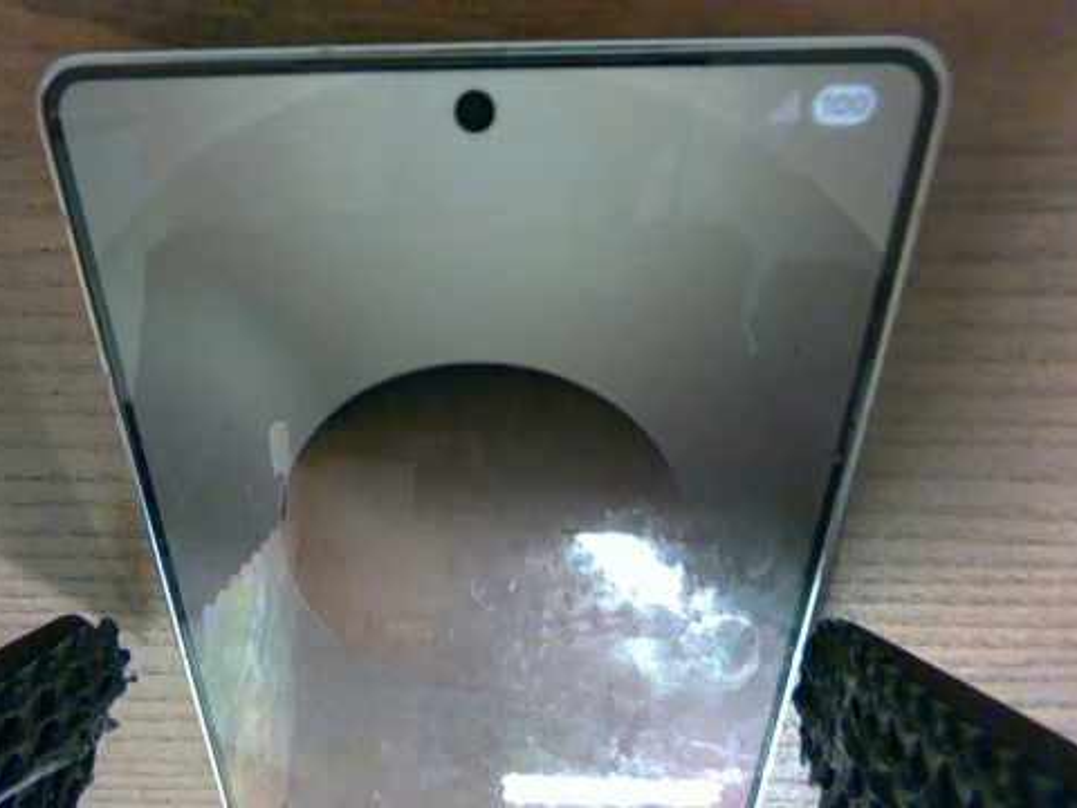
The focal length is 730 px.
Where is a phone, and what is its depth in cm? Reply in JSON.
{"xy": [490, 277], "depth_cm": 7.6}
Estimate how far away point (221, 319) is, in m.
0.079
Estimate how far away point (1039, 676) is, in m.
0.104
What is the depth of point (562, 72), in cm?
6.7
